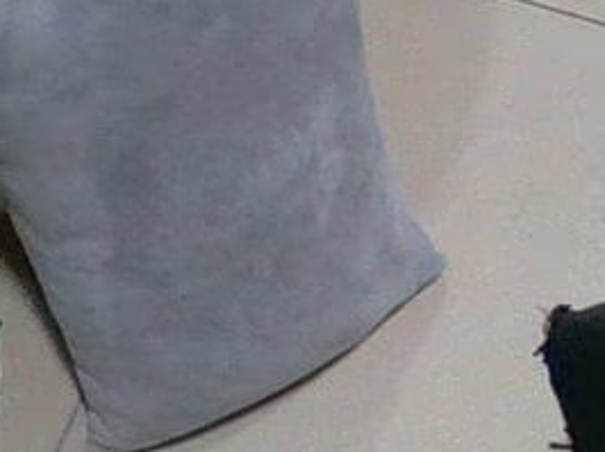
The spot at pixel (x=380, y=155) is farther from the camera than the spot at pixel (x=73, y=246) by 9 centimeters.
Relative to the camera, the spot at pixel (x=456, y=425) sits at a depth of 63 centimeters.
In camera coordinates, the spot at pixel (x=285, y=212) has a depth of 53 centimeters.
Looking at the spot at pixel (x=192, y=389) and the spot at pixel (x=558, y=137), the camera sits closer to the spot at pixel (x=192, y=389).
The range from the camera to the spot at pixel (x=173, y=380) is 57 centimeters.
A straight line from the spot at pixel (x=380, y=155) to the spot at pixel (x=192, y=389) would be 19 centimeters long.
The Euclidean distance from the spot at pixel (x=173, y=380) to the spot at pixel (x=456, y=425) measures 19 centimeters.
